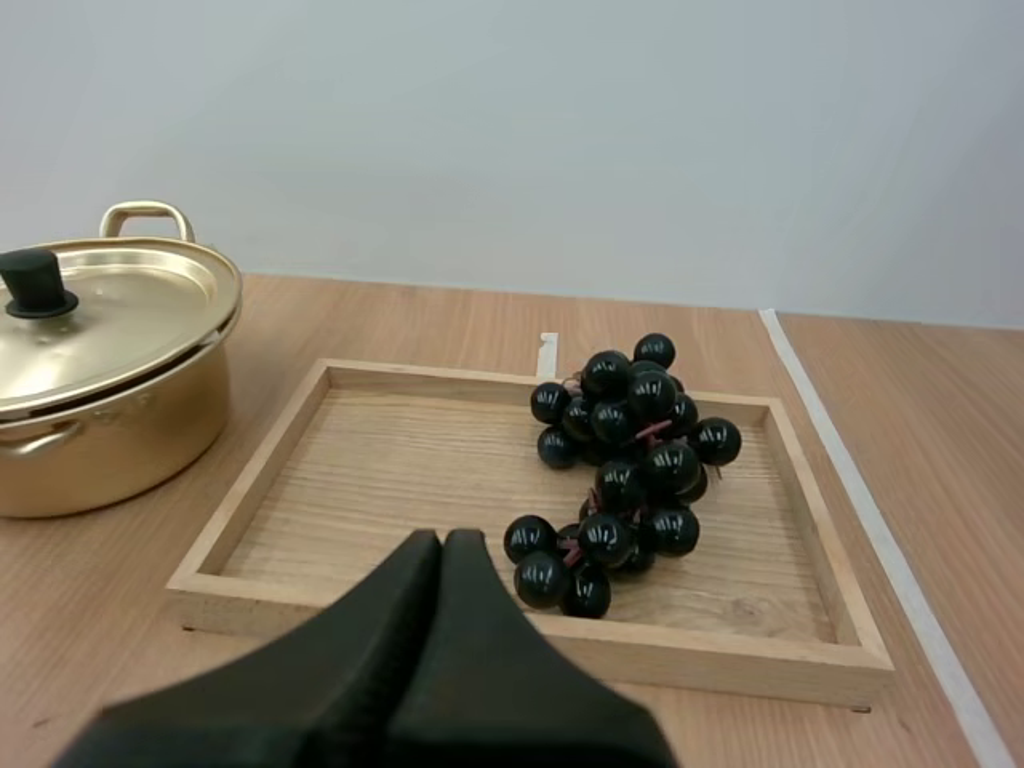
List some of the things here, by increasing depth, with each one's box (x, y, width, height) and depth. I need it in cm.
1. gold metal pot: [0, 202, 242, 315], 24.7 cm
2. wooden tray: [168, 360, 725, 347], 24.9 cm
3. black grape bunch: [504, 333, 238, 286], 25.3 cm

